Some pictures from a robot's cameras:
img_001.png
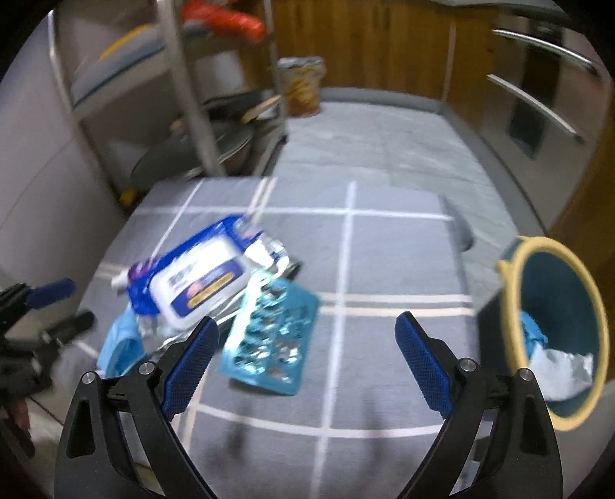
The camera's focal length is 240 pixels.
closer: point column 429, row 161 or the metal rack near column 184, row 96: The metal rack near column 184, row 96
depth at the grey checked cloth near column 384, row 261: 9.7 in
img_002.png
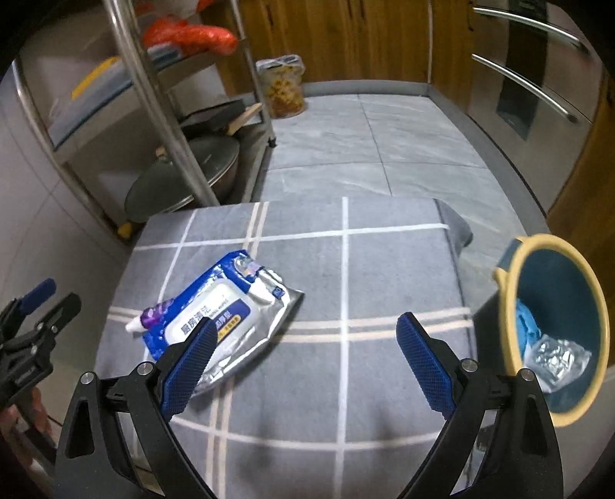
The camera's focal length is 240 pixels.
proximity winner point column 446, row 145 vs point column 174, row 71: Point column 174, row 71
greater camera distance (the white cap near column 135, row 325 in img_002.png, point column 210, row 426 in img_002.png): The white cap near column 135, row 325 in img_002.png
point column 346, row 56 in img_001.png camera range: 37.6 in
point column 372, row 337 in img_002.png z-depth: 8.7 in
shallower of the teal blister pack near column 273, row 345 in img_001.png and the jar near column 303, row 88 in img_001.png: The teal blister pack
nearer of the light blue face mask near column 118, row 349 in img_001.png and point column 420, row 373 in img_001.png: Point column 420, row 373 in img_001.png
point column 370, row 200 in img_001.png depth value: 12.0 in
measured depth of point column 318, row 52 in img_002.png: 36.8 in
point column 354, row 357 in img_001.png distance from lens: 7.5 in
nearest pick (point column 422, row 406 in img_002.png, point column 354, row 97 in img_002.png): Point column 422, row 406 in img_002.png
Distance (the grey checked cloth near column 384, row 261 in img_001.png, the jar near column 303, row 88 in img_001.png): 41.6 in
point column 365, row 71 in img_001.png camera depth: 39.8 in
